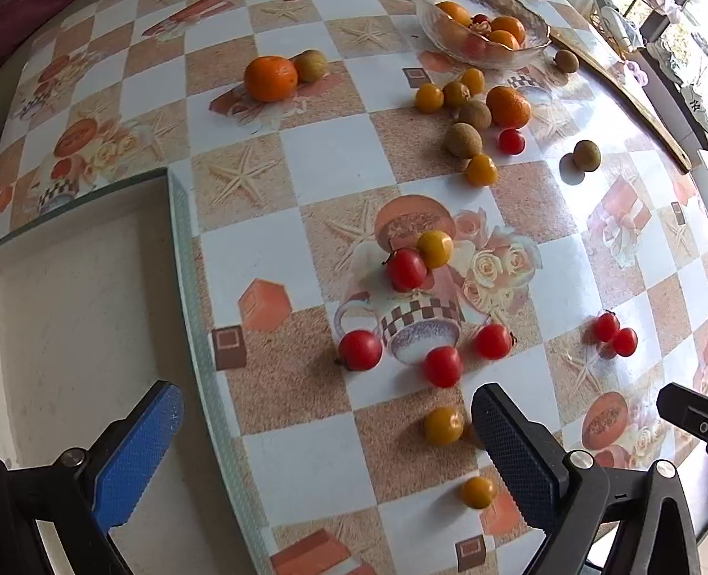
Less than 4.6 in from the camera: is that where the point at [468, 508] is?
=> Nope.
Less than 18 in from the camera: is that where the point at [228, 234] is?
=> Yep.
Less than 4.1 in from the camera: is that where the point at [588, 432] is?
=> Nope.
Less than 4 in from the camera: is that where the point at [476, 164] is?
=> Nope.
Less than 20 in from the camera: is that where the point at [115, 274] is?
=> Yep.
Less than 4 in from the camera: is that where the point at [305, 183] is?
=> Nope.
